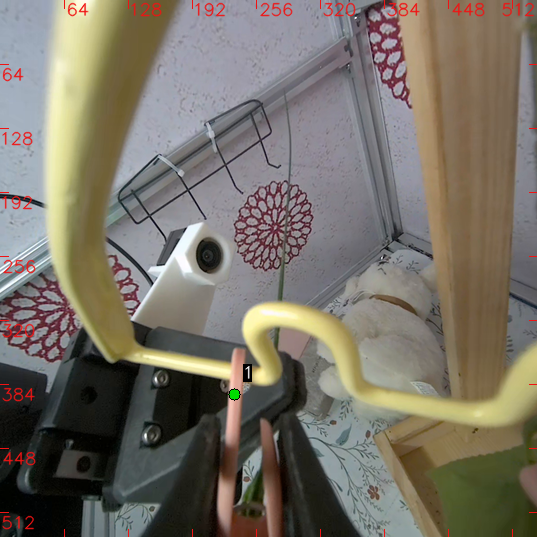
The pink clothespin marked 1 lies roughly 1.7cm from the fingertips.
